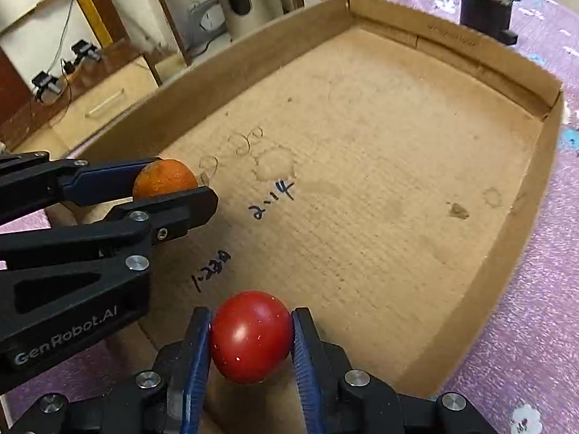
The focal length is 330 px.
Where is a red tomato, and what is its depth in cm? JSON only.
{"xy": [251, 335], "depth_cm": 10.3}
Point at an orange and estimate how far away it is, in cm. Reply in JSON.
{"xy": [164, 176], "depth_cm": 14.3}
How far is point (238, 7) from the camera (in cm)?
153.4
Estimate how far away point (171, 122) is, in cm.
20.6
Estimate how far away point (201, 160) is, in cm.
19.7
